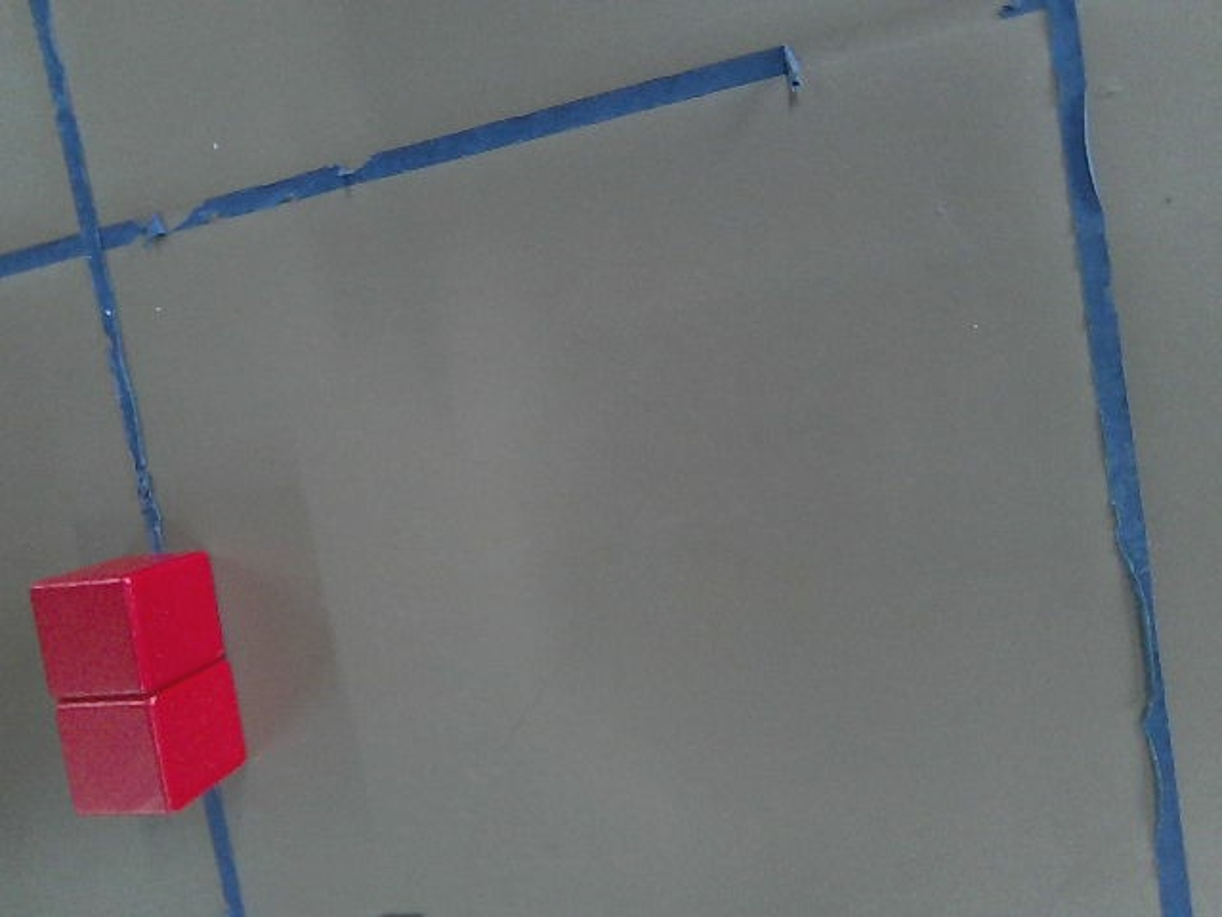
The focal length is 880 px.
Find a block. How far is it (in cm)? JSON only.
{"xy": [142, 755], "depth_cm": 35.4}
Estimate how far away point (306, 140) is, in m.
0.363
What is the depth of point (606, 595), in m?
0.356
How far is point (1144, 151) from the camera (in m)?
0.297
